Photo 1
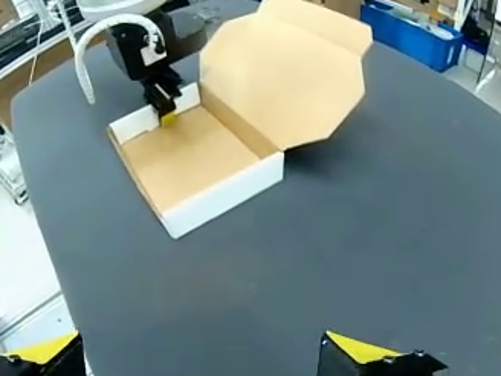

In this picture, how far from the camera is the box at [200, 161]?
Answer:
~39.5 cm
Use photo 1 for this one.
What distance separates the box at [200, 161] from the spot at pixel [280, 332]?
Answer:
~22.7 cm
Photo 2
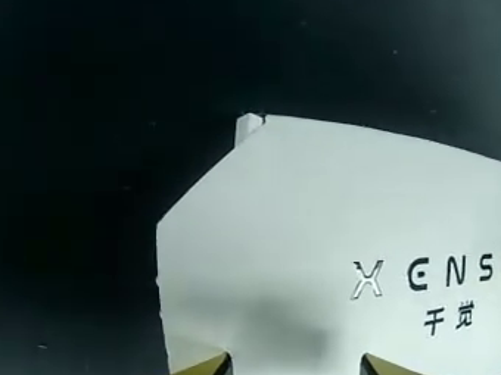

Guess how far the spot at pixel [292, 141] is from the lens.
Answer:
~11.6 cm
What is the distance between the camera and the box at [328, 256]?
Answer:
~11.6 cm
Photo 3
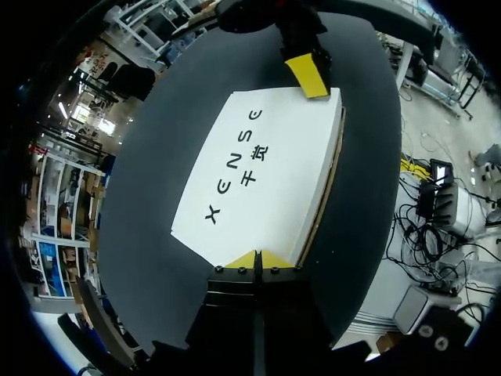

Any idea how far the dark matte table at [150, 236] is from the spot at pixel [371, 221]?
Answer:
~35.1 cm
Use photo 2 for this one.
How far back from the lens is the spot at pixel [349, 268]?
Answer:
~11.8 cm
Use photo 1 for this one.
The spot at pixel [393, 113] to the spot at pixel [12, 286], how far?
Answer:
~149.8 cm
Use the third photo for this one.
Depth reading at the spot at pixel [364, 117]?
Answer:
~16.8 cm
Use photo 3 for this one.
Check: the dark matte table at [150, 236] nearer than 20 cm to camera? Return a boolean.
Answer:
false
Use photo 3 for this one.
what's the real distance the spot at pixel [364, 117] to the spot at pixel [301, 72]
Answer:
~11.5 cm
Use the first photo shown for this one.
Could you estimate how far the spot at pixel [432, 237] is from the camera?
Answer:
~30.2 cm
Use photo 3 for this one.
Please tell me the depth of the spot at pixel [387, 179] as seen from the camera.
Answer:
~14.6 cm
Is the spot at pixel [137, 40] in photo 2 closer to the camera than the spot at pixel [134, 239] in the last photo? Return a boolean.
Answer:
true
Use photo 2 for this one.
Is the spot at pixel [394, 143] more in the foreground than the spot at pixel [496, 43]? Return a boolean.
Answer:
true
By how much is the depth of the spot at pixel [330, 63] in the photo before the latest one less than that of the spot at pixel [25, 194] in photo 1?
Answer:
126.3 cm
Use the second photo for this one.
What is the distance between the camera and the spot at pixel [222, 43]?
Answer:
~13.9 cm
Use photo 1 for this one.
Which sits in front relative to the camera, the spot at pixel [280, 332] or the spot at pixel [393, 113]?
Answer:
the spot at pixel [280, 332]
